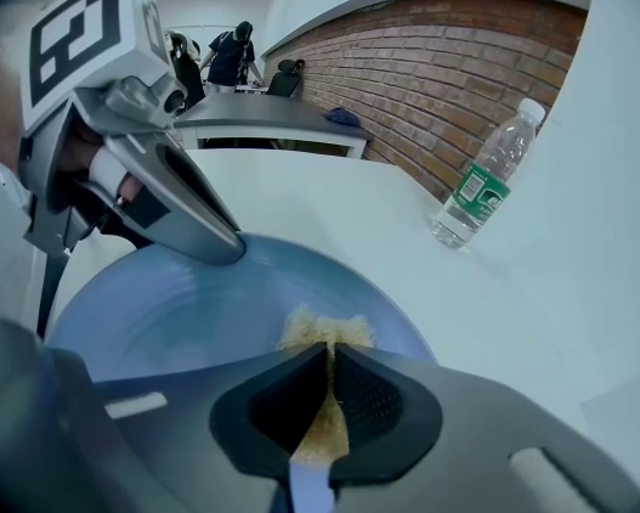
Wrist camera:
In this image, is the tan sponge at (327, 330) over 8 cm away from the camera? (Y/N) Y.
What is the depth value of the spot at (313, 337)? 12.2 cm.
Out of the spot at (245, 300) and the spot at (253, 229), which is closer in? The spot at (245, 300).
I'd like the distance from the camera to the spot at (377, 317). 13.4 cm.
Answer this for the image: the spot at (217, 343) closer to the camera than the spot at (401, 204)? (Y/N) Y.
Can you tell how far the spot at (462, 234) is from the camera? 21.2 cm.
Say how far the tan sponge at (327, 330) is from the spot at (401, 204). 25.8 cm.
